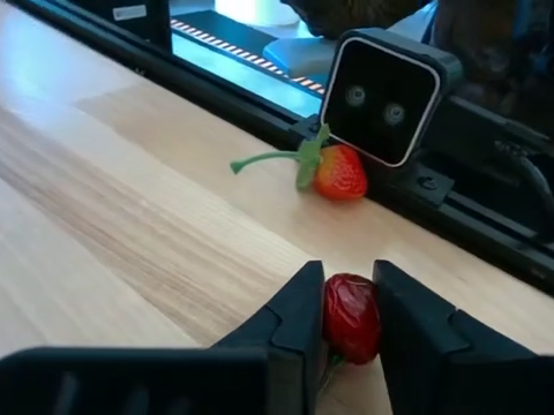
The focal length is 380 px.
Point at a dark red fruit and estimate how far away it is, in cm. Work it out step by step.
Position in the image: (352, 317)
Endpoints: (352, 274), (352, 363)
Size in the image = 363 − 274 = 89 px
Real size ≈ 2.2 cm
Distance from the camera = focal length × real size ÷ size in the image = 380 × 2.2 ÷ 89 = 9.4 cm
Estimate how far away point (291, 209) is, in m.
0.149
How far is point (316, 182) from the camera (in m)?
0.149
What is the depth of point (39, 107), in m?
0.171
